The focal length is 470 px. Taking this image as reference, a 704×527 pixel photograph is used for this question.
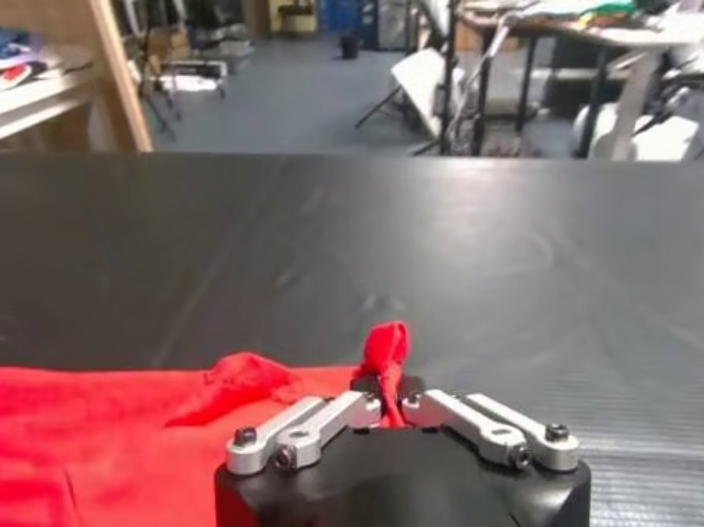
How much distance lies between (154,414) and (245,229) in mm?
180

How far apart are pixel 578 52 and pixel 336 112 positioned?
70.25 inches

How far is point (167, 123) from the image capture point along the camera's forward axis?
11.288ft

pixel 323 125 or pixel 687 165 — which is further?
pixel 323 125

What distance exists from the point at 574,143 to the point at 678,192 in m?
2.519

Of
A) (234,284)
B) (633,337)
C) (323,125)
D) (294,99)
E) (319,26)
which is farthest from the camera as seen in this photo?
(319,26)

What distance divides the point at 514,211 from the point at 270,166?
245 mm

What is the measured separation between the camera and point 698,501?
182 millimetres

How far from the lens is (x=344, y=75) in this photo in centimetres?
465.2

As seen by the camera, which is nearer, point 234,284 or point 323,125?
point 234,284

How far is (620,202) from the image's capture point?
15.82 inches

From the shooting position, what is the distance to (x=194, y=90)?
4.260m

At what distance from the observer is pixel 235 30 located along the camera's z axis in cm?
546.3

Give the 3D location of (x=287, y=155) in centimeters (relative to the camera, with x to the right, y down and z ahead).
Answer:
(-7.0, -11.7, 51.4)

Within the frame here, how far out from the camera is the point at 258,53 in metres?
5.721

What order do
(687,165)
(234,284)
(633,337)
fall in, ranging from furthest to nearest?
1. (687,165)
2. (234,284)
3. (633,337)

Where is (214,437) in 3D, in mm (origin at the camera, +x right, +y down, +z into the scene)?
(-69, 87, 236)

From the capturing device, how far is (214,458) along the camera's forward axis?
232mm

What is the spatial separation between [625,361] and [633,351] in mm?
10

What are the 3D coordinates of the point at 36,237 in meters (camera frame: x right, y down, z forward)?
(-0.252, -0.021, 0.380)

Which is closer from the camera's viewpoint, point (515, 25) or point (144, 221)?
point (144, 221)

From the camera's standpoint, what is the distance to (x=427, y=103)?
295.0cm

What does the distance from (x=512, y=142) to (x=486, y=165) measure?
2.531 m
